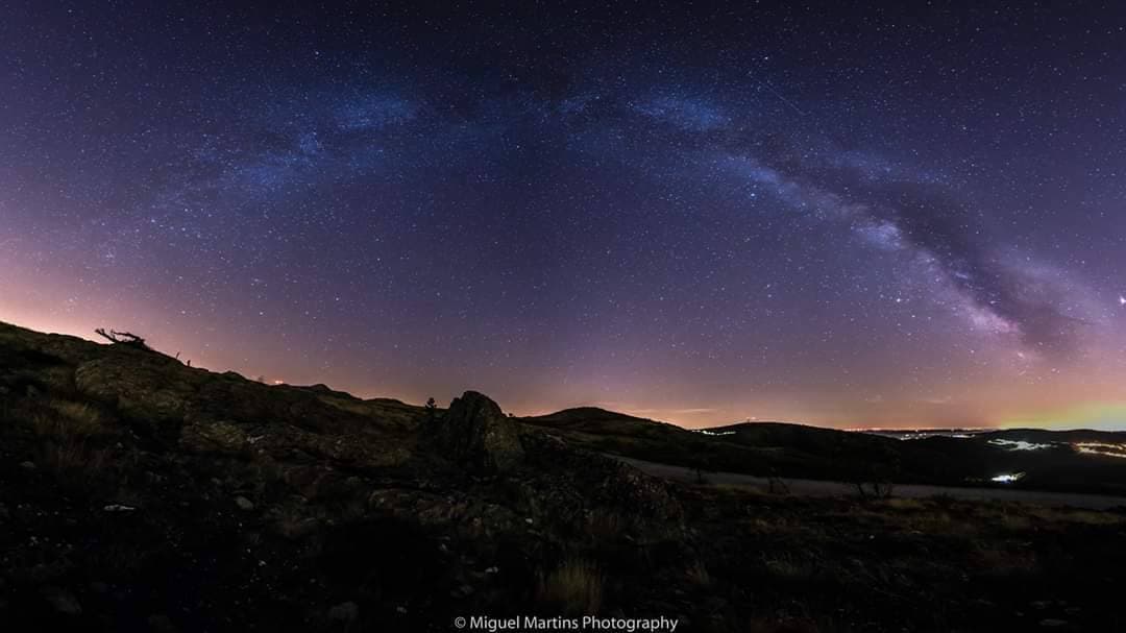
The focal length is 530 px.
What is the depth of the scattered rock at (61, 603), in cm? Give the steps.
Opposite edges: (45, 596), (82, 607)
True size ≈ 36.5 cm
Size in pixels = √((82 − 45)² + (607 − 596)²) = 39 px
Distance = focal length × true size / size in pixels = 530 × 36.5 / 39 = 496.0 cm
